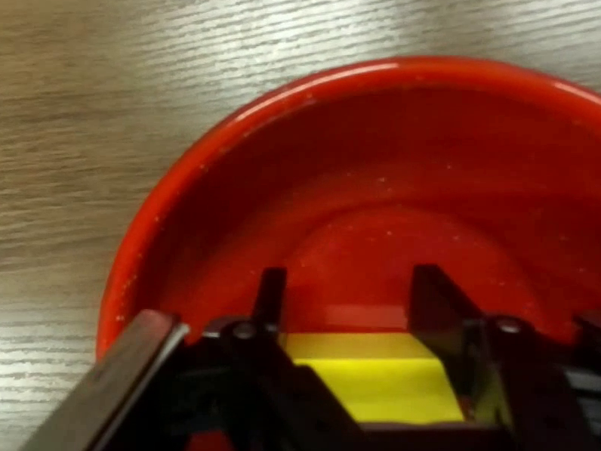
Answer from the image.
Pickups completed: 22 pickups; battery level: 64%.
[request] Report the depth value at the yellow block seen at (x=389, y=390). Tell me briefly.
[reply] 5.5in or so.
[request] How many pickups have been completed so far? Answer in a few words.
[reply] 22 pickups
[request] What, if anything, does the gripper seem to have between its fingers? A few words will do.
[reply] A yellow block
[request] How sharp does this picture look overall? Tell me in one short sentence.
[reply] The picture is a bit soft and blurry.
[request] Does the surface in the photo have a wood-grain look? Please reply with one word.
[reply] Yes
